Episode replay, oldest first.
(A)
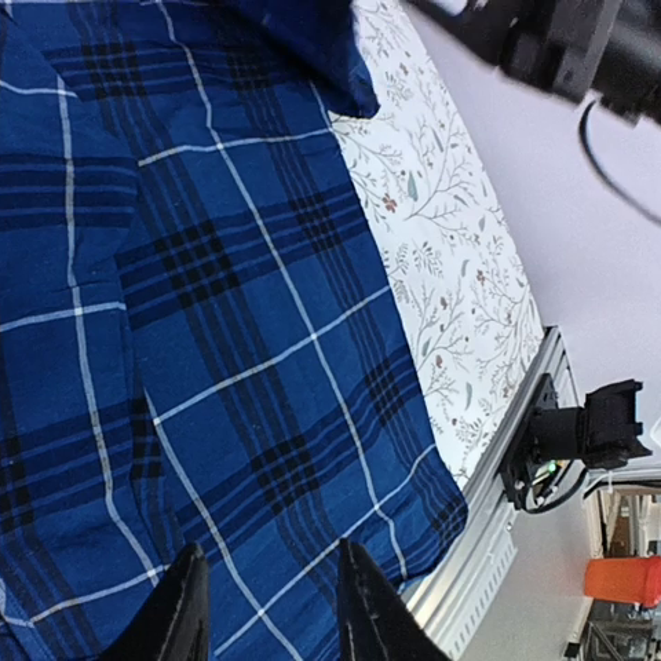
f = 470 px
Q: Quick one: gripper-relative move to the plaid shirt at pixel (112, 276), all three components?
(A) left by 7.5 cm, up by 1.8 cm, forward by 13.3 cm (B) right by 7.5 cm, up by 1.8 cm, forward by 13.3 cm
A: A
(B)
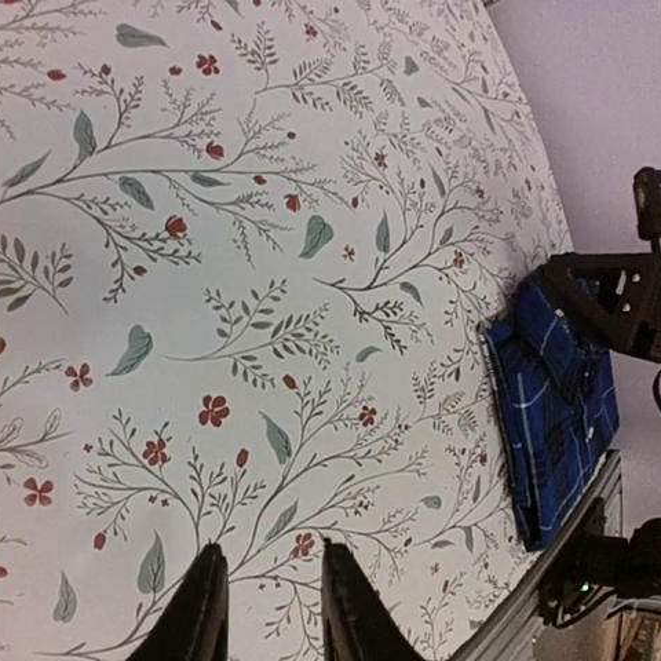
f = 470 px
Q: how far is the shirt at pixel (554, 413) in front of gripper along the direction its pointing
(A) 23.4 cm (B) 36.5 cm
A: A
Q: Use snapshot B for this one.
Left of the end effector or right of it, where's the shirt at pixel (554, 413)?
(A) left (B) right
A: B
